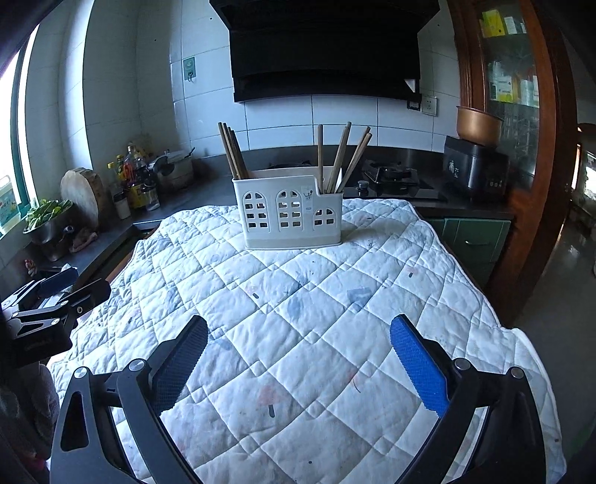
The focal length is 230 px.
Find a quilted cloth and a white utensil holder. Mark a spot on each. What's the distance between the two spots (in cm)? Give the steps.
Quilted cloth: pixel (298, 388), depth: about 21.0 cm
White utensil holder: pixel (282, 209), depth: about 39.6 cm
Gap in the image plane: about 22.1 cm
Depth gap = 39.6 - 21.0 = 18.6 cm
Straight-line distance = sqrt(gap in the image plane^2 + depth gap^2) = sqrt(22.1^2 + 18.6^2) = 28.9 cm
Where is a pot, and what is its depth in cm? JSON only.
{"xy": [475, 126], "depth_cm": 58.7}
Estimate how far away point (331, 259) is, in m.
0.41
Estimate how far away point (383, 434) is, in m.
0.16
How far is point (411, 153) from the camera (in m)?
1.01
